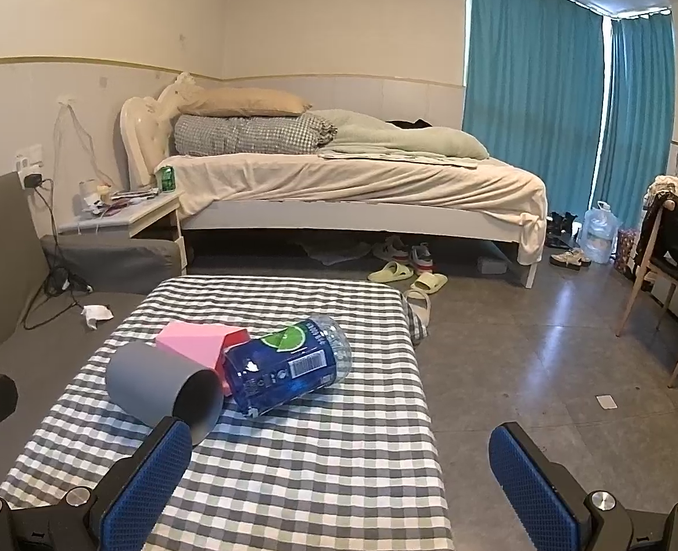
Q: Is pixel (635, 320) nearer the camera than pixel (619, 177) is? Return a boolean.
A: true
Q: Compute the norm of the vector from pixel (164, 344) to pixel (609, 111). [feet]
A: 13.6
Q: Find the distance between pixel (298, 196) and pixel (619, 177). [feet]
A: 10.3
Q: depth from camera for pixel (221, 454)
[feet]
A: 0.9
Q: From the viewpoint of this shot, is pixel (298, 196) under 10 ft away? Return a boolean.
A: true
